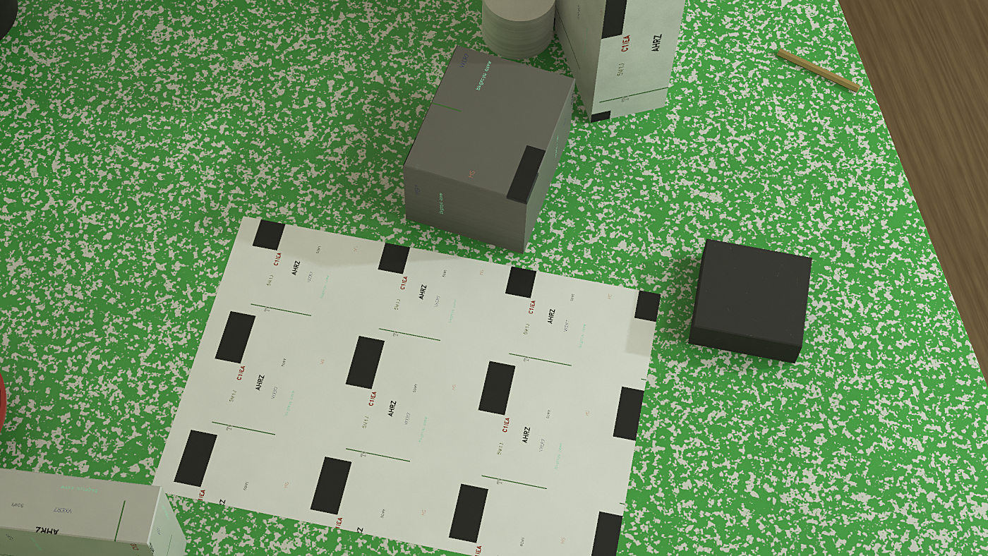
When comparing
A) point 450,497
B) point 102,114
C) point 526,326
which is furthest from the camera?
point 102,114

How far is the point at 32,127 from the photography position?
1.10 meters

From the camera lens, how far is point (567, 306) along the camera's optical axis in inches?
40.66

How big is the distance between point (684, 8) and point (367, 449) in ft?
1.43

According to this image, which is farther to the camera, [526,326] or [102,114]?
[102,114]

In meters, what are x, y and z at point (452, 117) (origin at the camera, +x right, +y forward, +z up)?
(-0.028, 1.026, 0.109)

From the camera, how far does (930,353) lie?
1021 mm

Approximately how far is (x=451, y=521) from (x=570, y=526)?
0.07 metres

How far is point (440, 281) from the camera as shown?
104.0 centimetres

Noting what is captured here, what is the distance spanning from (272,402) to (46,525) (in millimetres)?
186

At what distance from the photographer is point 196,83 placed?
1120 mm

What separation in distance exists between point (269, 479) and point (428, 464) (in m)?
0.10

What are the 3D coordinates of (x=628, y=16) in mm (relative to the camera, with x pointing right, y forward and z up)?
(90, 1011, 175)

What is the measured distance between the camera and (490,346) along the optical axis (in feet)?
3.33

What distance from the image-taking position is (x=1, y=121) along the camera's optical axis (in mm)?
1100

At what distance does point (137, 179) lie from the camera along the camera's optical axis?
1.08m

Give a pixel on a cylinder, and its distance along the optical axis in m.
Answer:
(517,27), 1.104 m

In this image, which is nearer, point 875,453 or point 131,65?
point 875,453
